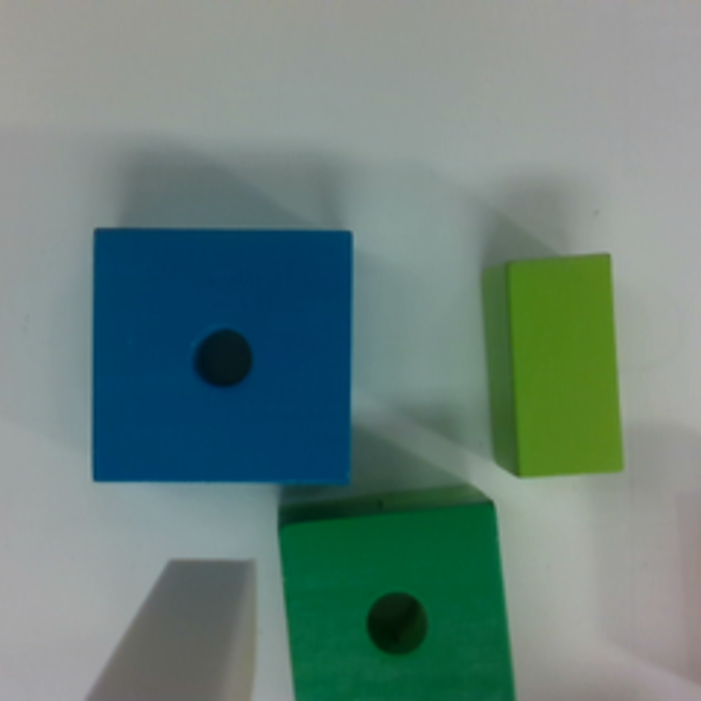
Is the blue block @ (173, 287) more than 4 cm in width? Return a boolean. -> true
